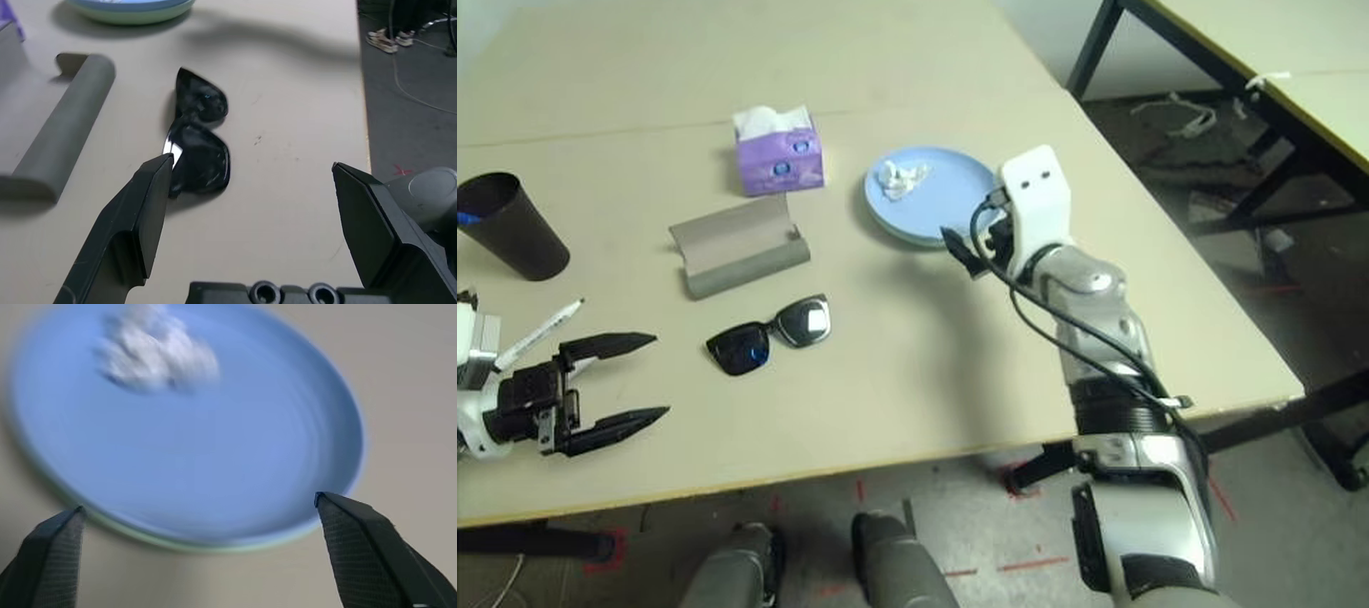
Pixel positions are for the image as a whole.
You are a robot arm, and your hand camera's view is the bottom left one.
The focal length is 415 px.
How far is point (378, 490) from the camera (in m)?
0.25
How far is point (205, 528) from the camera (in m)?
0.21
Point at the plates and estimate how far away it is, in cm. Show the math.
Pixel: (259, 452)
Edges: (9, 376), (363, 457)
Apparent size = √((363 − 9)² + (457 − 376)²) = 363 px
Actual size ≈ 19.9 cm
Depth = focal length × actual size / apparent size = 415 × 19.9 / 363 = 22.8 cm
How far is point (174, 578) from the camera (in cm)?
20.3
